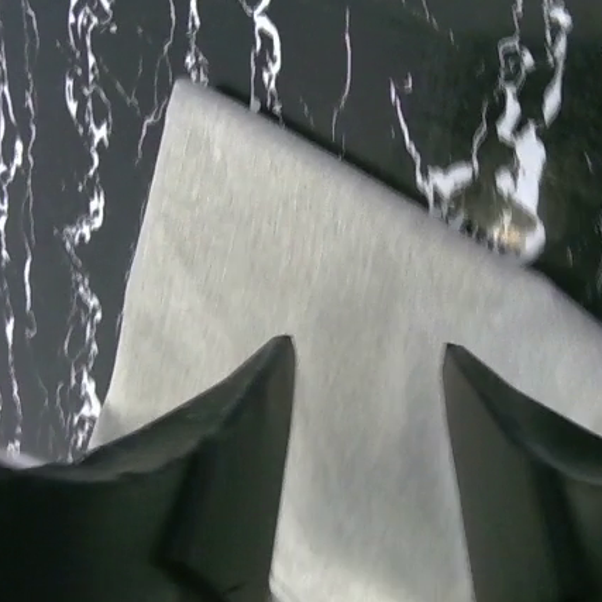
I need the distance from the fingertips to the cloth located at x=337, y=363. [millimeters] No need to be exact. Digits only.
124

